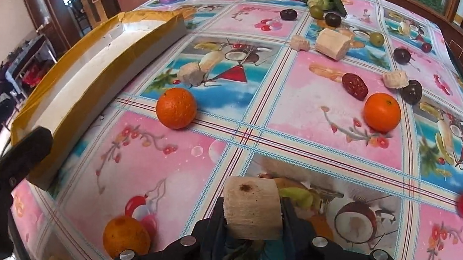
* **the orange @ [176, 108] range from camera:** 5.8in.
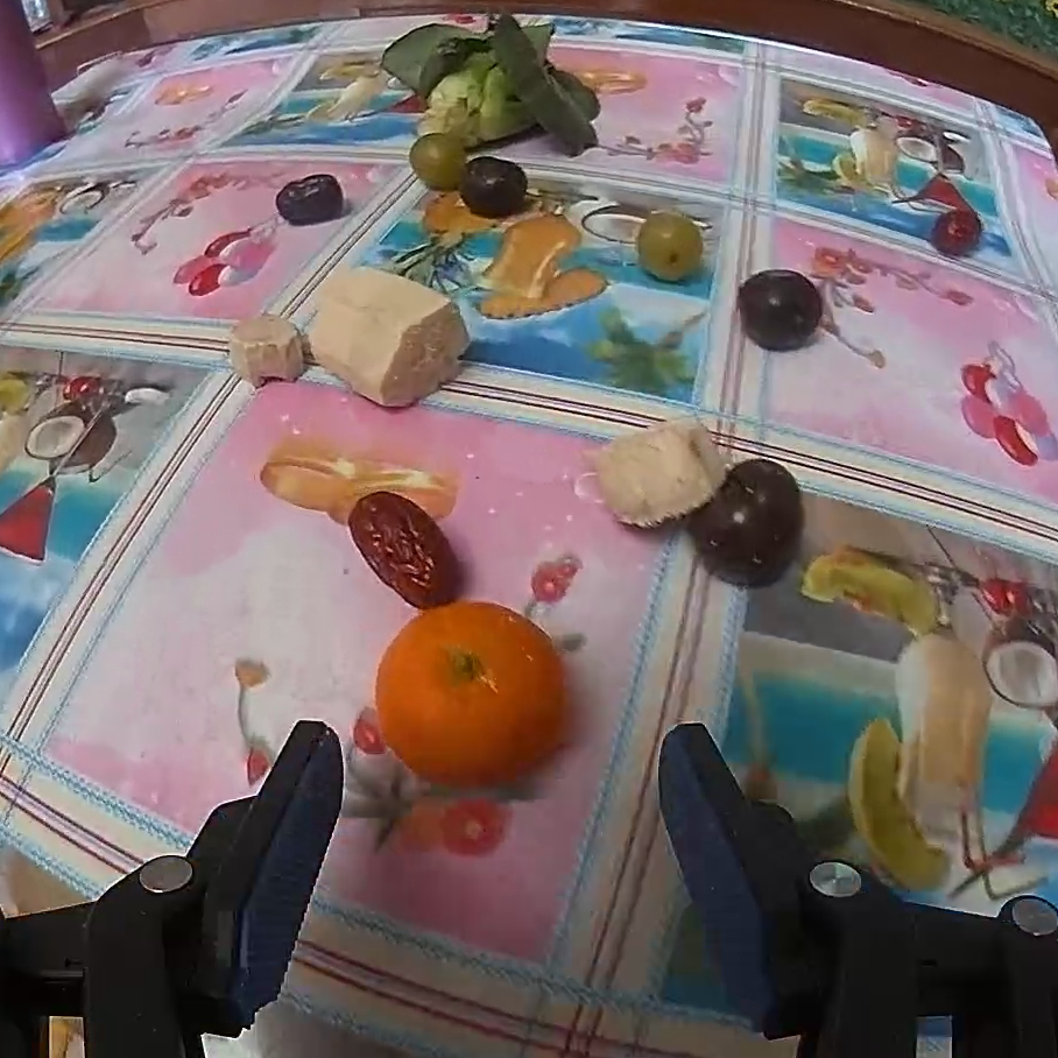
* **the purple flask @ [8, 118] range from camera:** 14.2in.
